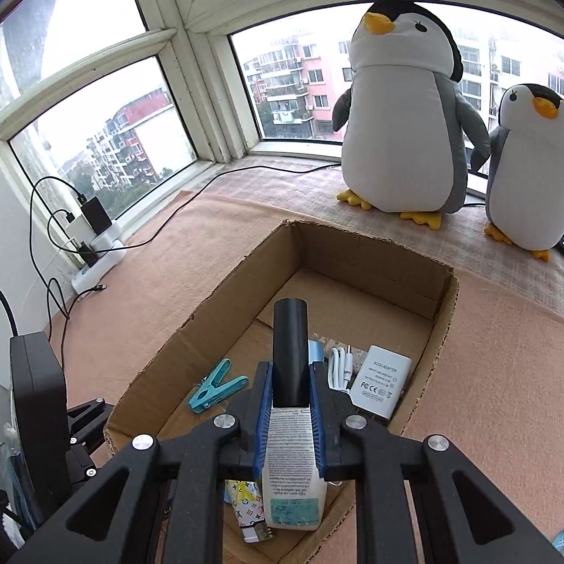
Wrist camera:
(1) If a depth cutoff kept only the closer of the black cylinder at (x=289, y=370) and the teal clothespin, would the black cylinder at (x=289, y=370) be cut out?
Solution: No
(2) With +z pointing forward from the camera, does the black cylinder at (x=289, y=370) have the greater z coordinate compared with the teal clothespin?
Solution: No
